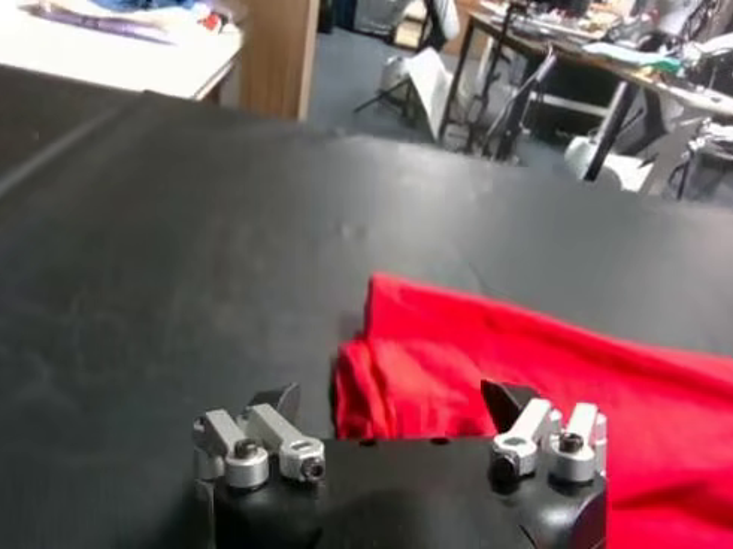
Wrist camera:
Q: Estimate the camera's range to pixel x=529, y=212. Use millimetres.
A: 492 mm
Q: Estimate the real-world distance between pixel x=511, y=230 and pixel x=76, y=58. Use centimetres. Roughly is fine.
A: 57 cm
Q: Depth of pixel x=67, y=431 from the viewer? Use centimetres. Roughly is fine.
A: 20 cm
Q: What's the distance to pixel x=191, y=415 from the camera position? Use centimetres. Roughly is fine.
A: 22 cm
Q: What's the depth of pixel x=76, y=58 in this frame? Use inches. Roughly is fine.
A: 24 in
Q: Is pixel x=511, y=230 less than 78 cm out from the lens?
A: yes
